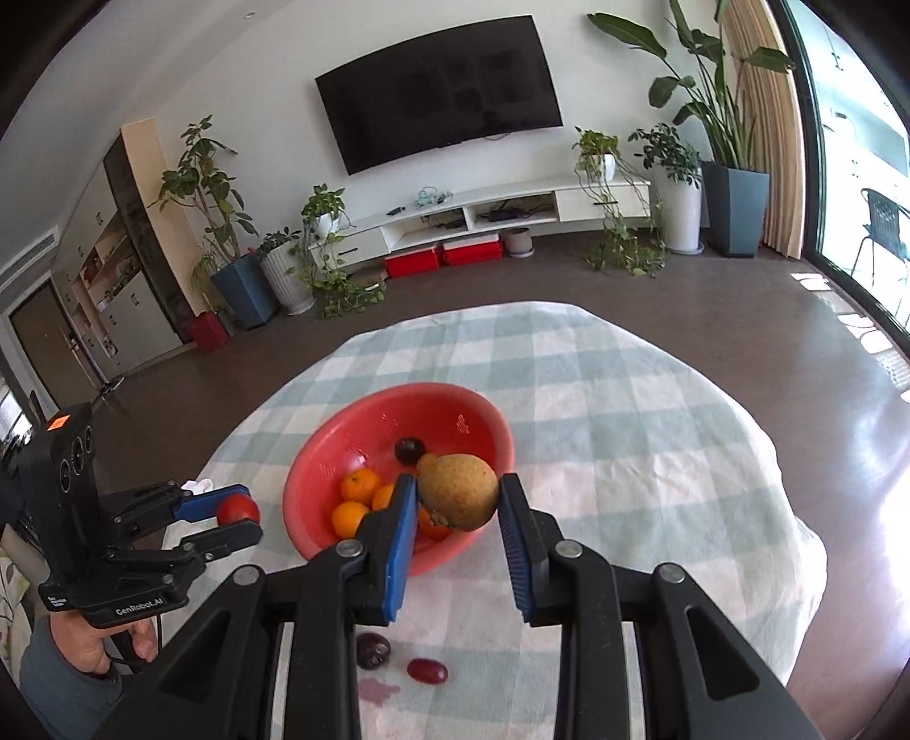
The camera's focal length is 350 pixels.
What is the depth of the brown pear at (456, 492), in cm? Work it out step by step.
Real span ≈ 2.7 cm
Edge pixels: (456, 530), (458, 453)
Apparent span = √((458 − 456)² + (530 − 453)²) = 77 px
Depth = focal length × real span ÷ apparent span = 350 × 2.7 ÷ 77 = 12.3 cm
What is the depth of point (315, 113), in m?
1.535
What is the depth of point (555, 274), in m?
1.665
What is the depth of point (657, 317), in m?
1.225
